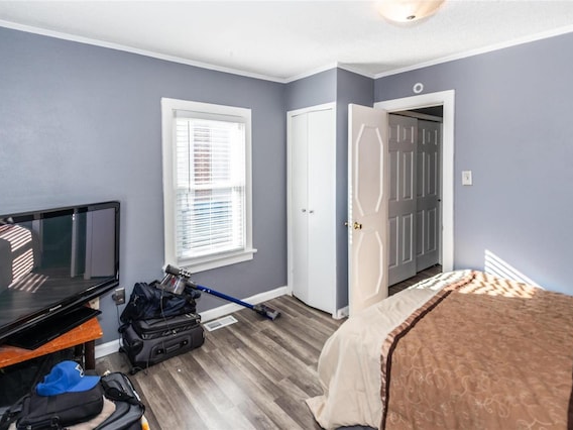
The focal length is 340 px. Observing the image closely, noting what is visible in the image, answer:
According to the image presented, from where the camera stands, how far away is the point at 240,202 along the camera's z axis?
3325 mm

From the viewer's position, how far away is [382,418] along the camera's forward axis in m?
1.54

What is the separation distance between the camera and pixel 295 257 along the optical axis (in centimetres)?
368

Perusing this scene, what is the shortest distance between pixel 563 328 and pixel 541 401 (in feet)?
2.29

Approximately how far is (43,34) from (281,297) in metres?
3.00

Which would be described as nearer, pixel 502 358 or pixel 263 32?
pixel 502 358

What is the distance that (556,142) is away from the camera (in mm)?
2465

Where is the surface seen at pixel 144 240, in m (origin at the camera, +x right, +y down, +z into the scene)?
(-1.15, 0.21, 2.73)

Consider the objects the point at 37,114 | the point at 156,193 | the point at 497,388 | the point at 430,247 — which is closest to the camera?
the point at 497,388

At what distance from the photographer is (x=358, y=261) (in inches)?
122

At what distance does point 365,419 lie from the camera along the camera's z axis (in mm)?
1618

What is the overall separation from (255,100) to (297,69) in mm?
490

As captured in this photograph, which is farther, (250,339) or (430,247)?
(430,247)

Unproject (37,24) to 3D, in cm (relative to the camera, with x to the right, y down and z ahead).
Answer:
(-158, -121, 211)

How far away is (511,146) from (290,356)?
231cm

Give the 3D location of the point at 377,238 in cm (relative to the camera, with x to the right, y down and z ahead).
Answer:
(86, 23, 329)

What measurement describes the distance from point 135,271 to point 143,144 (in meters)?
1.01

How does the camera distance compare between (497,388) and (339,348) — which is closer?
(497,388)

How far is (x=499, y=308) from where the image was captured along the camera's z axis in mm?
1972

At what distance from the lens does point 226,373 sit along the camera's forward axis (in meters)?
2.35

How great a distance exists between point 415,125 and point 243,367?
3436mm

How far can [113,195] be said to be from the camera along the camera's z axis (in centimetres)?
253

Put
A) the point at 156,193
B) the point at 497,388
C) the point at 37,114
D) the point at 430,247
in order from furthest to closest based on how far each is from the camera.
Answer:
1. the point at 430,247
2. the point at 156,193
3. the point at 37,114
4. the point at 497,388
